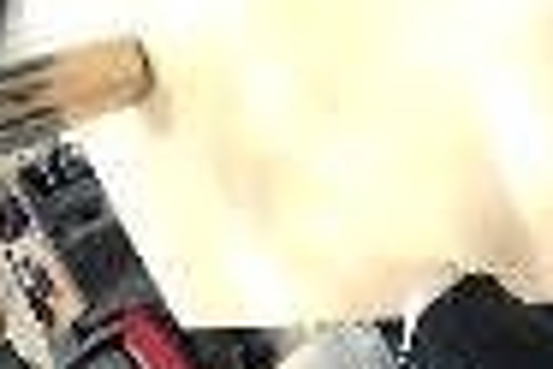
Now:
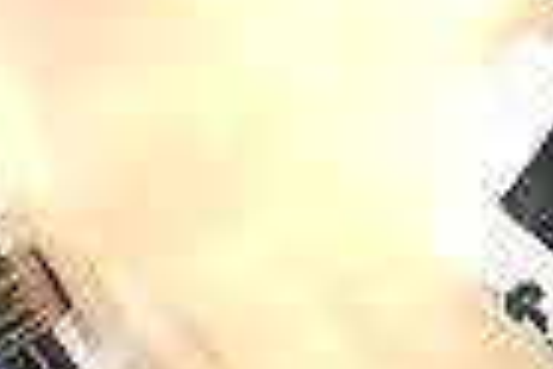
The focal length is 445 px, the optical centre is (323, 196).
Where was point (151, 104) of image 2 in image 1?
out of view
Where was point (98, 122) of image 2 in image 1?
out of view
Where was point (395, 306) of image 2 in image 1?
out of view
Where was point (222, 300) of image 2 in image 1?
[366, 14]
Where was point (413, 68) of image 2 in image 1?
out of view
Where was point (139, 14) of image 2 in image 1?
out of view
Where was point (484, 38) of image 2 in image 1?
out of view
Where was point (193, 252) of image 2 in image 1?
out of view
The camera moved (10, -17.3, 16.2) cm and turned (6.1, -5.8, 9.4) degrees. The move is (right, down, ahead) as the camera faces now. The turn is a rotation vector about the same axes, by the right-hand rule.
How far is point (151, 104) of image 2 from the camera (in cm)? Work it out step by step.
Same point in image 1: out of view, so can't triangulate
Depth by eye ≈ 16.9 cm
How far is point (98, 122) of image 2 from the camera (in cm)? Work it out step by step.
Same point in image 1: out of view, so can't triangulate
Depth by eye ≈ 20.7 cm
